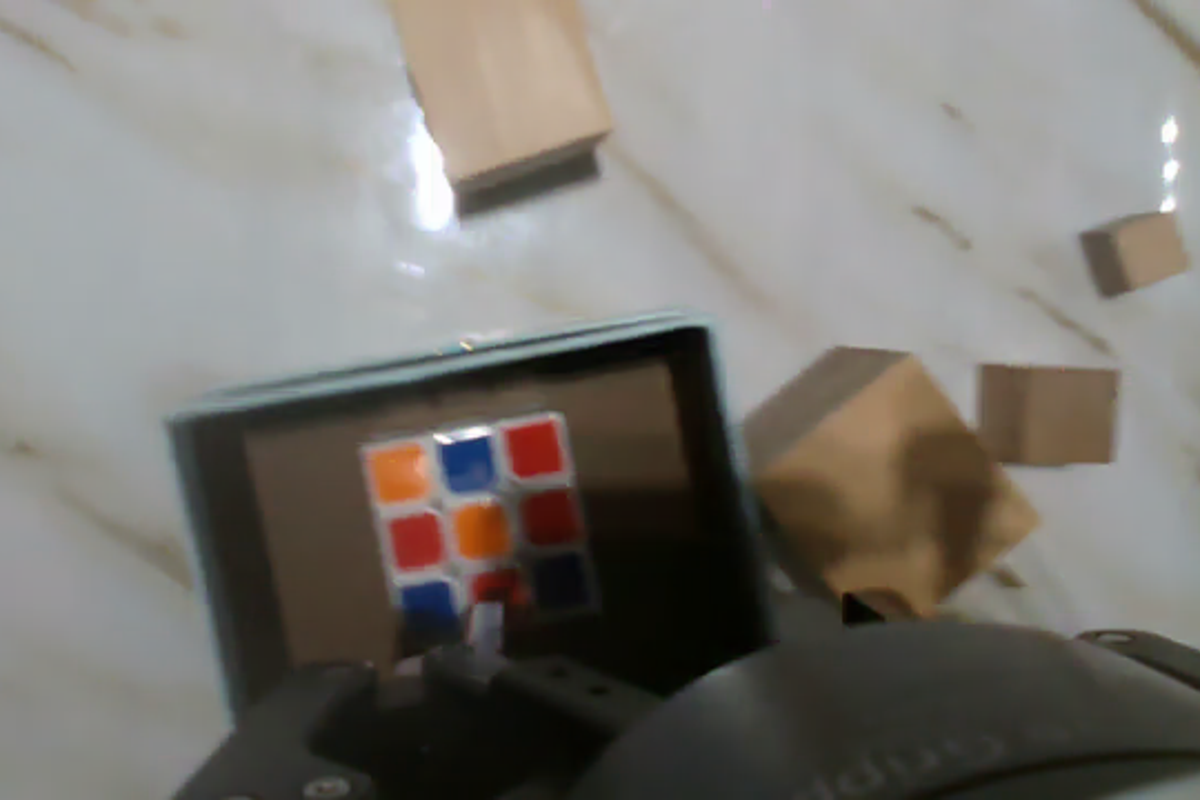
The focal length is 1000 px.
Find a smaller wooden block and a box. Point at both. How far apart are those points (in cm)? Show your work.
Smaller wooden block: pixel (1047, 412), depth ≈ 31.3 cm
Box: pixel (890, 481), depth ≈ 27.8 cm
Difference in the image plane ≈ 6.5 cm
Depth difference = 31.3 - 27.8 = 3.5 cm
Distance = √(difference in the image plane² + depth difference²) = √(6.5² + 3.5²) = 7.4 cm
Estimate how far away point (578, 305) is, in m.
0.330
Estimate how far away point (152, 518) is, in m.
0.331
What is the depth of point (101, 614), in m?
0.332
